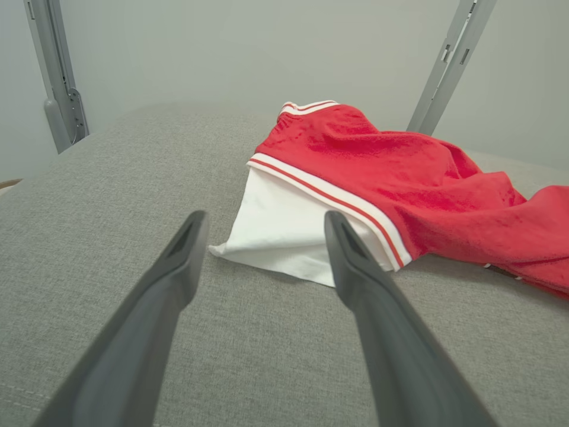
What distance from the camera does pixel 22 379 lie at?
15.6cm

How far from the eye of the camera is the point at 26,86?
22.92 inches

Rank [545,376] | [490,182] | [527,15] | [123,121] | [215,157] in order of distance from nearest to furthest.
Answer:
[545,376]
[490,182]
[215,157]
[123,121]
[527,15]

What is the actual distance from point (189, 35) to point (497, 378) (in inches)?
33.28

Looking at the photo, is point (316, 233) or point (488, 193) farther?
point (488, 193)

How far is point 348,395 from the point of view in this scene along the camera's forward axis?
0.601ft

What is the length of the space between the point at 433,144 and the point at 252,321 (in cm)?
23.9

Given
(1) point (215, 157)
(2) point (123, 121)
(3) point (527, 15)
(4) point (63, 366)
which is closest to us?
(4) point (63, 366)

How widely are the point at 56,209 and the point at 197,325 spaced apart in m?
0.171

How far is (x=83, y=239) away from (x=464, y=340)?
0.974 ft

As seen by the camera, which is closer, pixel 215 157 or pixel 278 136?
pixel 278 136

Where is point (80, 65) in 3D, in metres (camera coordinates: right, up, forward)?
(-0.578, 0.421, 0.742)

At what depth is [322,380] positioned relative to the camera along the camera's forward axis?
18.6cm

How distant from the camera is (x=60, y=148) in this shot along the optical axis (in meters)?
0.724

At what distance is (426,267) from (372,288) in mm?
207

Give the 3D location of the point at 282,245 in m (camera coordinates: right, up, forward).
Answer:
(-0.002, -0.022, 0.206)

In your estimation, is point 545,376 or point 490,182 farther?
point 490,182

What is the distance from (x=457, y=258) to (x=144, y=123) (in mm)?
410

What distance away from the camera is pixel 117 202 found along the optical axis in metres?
0.253

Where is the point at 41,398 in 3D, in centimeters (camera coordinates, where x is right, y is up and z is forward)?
(-14.4, -11.1, 15.5)

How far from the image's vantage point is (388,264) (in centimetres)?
23.5

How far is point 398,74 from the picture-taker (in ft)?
2.448

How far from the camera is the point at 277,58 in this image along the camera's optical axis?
731mm
